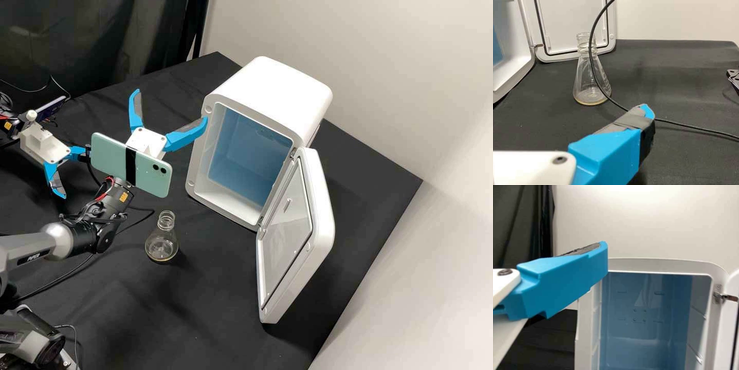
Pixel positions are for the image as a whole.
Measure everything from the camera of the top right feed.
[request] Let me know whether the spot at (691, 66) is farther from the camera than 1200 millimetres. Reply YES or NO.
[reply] NO
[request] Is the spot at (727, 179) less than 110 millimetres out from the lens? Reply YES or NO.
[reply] NO
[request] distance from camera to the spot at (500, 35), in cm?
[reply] 55
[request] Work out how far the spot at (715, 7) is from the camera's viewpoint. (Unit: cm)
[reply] 71
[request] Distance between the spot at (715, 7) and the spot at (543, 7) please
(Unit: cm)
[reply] 57
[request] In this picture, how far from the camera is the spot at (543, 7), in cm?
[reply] 55
